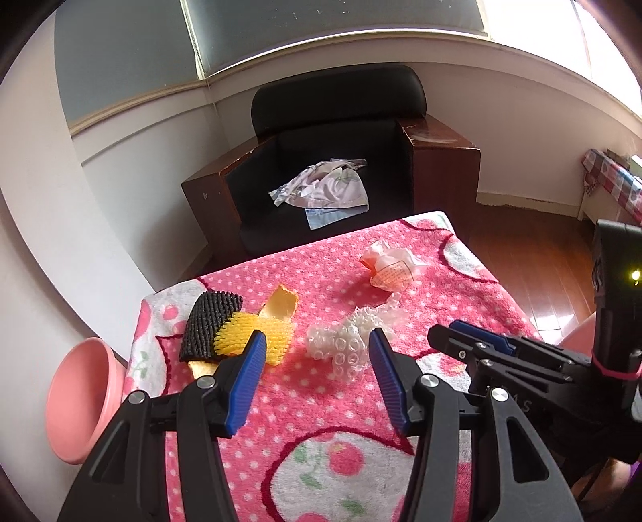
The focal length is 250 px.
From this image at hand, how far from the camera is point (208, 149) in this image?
122.6 cm

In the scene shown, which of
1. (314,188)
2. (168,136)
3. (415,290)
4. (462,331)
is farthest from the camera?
(168,136)

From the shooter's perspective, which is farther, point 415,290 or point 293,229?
point 293,229

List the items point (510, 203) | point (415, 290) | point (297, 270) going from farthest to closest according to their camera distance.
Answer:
point (510, 203), point (297, 270), point (415, 290)

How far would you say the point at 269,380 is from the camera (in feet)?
0.759

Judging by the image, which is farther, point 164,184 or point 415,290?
point 164,184

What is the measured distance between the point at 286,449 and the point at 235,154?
37.04 inches

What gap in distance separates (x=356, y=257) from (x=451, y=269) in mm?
130

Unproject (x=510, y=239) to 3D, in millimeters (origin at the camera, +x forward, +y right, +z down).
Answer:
(998, 993, -172)

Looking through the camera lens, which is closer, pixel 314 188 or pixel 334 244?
pixel 334 244

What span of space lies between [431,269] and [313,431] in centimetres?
23.3

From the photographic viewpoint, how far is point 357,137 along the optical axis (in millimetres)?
936

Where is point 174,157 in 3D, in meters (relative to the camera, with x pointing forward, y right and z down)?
(1.009, -0.741, -0.590)

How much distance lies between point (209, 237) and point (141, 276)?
299 mm

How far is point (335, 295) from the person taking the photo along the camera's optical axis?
0.300m

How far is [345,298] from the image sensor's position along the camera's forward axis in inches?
11.53

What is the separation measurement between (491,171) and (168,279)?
1840 mm

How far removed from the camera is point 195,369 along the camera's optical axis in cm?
22.7

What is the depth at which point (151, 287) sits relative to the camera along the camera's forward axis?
0.745 m

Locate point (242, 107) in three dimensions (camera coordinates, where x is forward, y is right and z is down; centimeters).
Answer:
(118.2, -45.5, -98.1)

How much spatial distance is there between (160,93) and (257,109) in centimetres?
50.8

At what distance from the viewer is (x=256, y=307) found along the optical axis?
309mm

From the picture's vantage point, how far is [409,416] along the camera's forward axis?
65 millimetres
